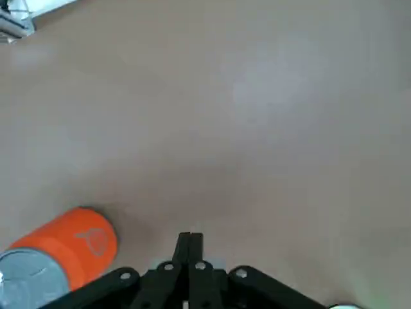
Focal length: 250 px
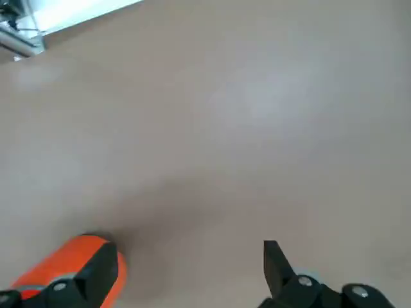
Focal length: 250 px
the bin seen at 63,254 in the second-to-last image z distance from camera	475 mm.
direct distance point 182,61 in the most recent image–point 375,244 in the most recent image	654 mm.
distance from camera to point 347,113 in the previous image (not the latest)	581 mm.
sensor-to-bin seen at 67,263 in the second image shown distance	487 mm.
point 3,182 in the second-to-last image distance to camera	663 mm.
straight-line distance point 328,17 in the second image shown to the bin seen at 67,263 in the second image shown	779 mm.
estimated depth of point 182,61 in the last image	586 mm.
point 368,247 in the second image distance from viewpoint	616 mm.
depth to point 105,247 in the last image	131 mm.
